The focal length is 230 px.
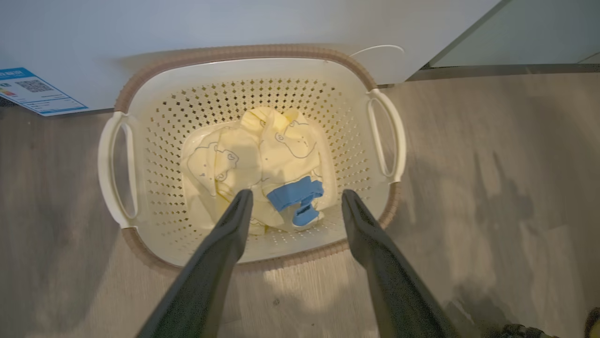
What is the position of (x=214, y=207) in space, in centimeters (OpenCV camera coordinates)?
(-12.5, 6.5, 33.8)

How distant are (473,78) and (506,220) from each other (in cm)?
33.1

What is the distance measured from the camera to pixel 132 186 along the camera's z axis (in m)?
0.24

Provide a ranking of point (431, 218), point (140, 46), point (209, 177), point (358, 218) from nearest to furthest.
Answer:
1. point (358, 218)
2. point (140, 46)
3. point (209, 177)
4. point (431, 218)

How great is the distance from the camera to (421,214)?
43.7 cm

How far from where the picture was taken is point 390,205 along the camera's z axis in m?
0.26

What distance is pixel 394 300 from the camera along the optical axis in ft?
0.18

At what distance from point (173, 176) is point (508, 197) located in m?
0.66

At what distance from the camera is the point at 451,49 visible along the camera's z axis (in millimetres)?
341

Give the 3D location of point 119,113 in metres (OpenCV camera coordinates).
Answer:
(-0.184, -0.051, 0.228)

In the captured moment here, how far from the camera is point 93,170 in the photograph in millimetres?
348

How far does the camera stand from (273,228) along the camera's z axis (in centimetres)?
35.0

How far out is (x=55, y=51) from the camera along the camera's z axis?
0.21 m

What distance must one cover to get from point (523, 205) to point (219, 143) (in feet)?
2.12

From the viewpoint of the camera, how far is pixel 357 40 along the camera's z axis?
285 millimetres

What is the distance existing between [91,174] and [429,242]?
0.59m

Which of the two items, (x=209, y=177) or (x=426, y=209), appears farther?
(x=426, y=209)

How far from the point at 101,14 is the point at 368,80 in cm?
27.3

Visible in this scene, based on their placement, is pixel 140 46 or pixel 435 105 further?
pixel 435 105

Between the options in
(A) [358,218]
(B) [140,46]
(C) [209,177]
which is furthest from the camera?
(C) [209,177]

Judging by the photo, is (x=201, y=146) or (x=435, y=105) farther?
(x=435, y=105)

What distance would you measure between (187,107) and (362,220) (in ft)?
1.00

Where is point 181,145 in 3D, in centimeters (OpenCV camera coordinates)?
(-18.2, -2.9, 35.0)
